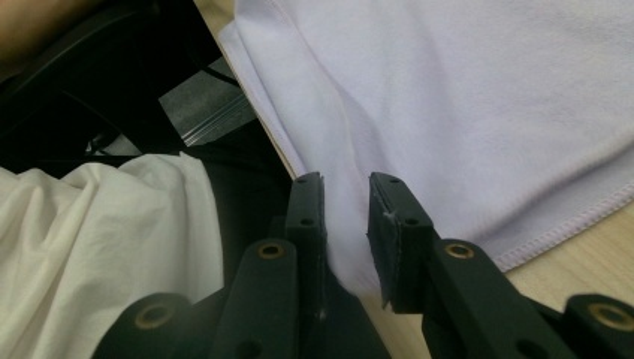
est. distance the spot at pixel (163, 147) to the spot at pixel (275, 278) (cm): 53
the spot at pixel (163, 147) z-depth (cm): 53
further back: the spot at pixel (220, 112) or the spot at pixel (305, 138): spot at pixel (220, 112)
